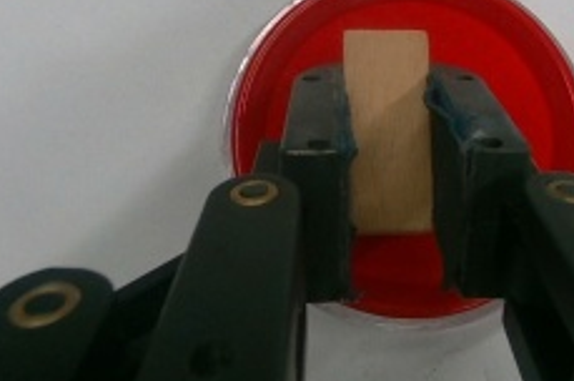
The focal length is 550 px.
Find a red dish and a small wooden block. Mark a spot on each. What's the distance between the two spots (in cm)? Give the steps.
Red dish: pixel (490, 41), depth ≈ 12.2 cm
Small wooden block: pixel (387, 53), depth ≈ 10.4 cm
Difference across the image ≈ 2.5 cm
Depth difference = 12.2 − 10.4 = 1.8 cm
Total distance = √(difference across the image² + depth difference²) = √(2.5² + 1.8²) = 3.1 cm
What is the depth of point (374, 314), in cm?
10.9
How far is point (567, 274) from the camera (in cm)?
6.4
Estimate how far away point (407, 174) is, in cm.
10.2
